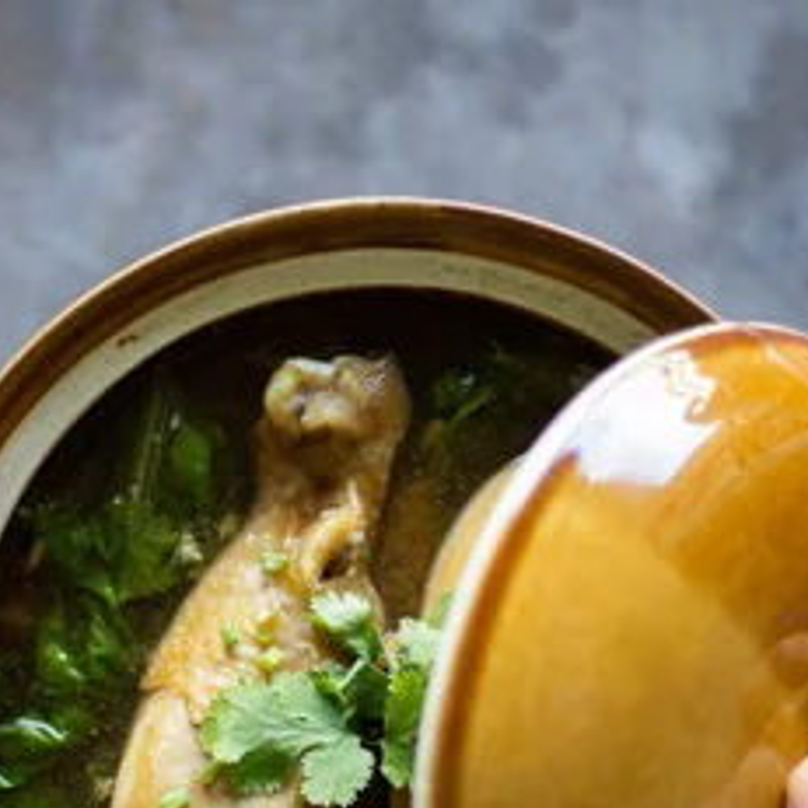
Operator: I need the actual distance from the brown ceramic lid at (676, 753) to the cilantro sprig at (330, 711), not the on-screen one. A rough figure will do. Answer in a sentence.
Robot: The segment joining the brown ceramic lid at (676, 753) and the cilantro sprig at (330, 711) has a length of 5 inches.
Operator: I need the actual distance from pixel (281, 246) to pixel (341, 473), not the on-screen one. A rough figure will do. Answer in a sentence.
Robot: The segment joining pixel (281, 246) and pixel (341, 473) has a length of 2 inches.
Operator: I need the actual distance from pixel (599, 760) to pixel (341, 449), not the on-screen one. A rough figure will do. Answer in a sentence.
Robot: The segment joining pixel (599, 760) and pixel (341, 449) has a length of 7 inches.
Operator: Compute the depth of the brown ceramic lid at (676, 753) in camera coordinates. A rough figure will do. Answer in a sentence.
Robot: The estimated depth of the brown ceramic lid at (676, 753) from the camera is 22 inches.
Operator: how far away is the cilantro sprig from the camera in this shot
A rough figure will do. Answer in a sentence.
Robot: The camera is separated from the cilantro sprig by 26 inches.
